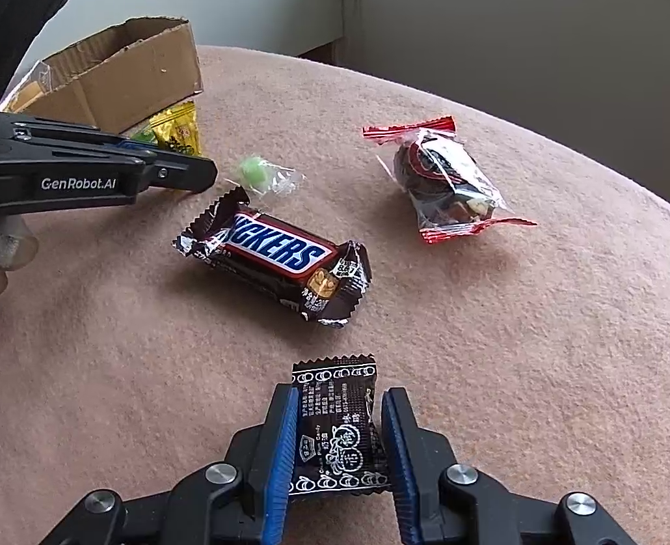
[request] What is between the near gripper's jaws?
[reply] A small dark wrapped sweet
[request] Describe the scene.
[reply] Several wrapped sweets and snacks lie on a pinkish, fuzzy surface, with an open cardboard box at the back left. A dark gripper with blue-lined jaws reaches in from the bottom, and another dark gripper arm comes in from the left. A plain grey wall is in the background.
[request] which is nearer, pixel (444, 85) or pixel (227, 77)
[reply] Pixel (227, 77)
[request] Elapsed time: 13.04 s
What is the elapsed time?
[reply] The elapsed time is 13.04 s.
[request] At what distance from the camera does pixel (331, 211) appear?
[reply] 7.5 inches
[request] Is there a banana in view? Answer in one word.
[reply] No
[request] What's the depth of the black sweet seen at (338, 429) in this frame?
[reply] 4.2 inches
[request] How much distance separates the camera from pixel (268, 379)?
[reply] 5.3 inches
